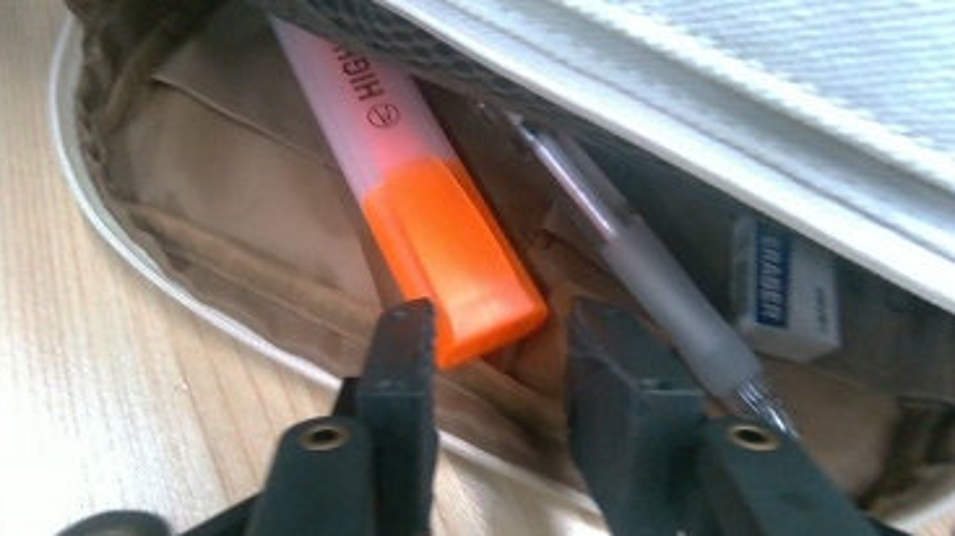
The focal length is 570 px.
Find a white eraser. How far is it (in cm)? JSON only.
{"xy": [784, 266], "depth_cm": 11.8}
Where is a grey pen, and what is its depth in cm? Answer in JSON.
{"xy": [722, 360], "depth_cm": 11.3}
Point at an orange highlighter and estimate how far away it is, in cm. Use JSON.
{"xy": [438, 238], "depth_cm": 10.2}
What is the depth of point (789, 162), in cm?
7.1
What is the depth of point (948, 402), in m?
0.110
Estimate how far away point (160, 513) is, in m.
0.113
